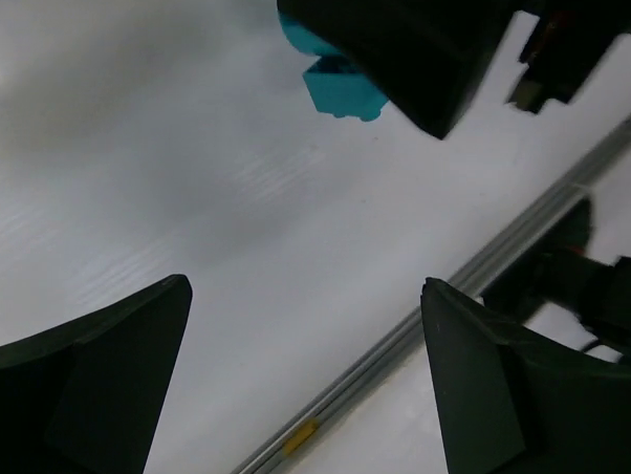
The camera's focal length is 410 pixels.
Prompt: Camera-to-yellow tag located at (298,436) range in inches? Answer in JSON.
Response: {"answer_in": 14.1}

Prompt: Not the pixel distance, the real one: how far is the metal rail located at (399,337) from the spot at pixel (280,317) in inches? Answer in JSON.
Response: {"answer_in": 5.6}

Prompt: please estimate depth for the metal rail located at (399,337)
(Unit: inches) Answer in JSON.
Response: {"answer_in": 15.3}

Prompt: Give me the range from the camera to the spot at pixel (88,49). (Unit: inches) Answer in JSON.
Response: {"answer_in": 7.3}

